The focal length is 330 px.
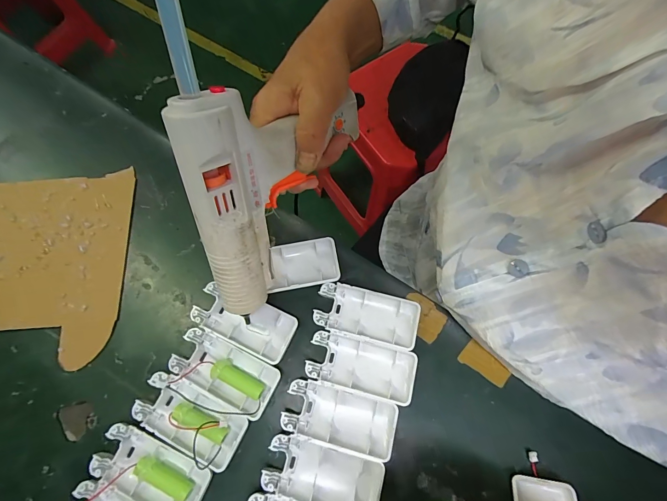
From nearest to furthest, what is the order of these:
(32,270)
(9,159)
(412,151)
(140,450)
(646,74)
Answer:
(646,74) < (140,450) < (32,270) < (9,159) < (412,151)

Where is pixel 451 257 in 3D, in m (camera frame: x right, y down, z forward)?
(0.093, 0.006, 0.259)

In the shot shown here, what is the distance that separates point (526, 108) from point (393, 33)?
0.516ft

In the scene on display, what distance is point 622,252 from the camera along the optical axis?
175 millimetres

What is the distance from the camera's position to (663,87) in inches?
5.78

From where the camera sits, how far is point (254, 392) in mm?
291

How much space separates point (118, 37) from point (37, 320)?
132.0 cm

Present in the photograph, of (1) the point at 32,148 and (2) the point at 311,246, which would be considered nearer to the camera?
(2) the point at 311,246

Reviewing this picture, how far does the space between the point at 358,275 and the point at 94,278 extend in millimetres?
262

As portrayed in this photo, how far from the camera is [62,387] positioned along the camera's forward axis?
0.985ft

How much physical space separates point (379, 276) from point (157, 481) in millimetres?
258

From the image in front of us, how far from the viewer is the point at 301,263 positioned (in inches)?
13.07

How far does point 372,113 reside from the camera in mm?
714

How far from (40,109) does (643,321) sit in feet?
1.94

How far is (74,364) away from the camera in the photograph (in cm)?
30.4

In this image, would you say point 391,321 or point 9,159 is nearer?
point 391,321

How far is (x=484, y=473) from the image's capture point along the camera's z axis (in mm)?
280

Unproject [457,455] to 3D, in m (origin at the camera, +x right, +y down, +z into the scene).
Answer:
(0.107, 0.176, 0.286)

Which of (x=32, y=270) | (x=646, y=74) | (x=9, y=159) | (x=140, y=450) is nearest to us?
(x=646, y=74)

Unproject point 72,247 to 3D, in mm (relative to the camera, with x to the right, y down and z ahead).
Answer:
(-265, -3, 337)

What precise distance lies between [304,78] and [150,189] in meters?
0.23

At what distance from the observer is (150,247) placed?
34.0 centimetres

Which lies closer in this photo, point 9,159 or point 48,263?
point 48,263
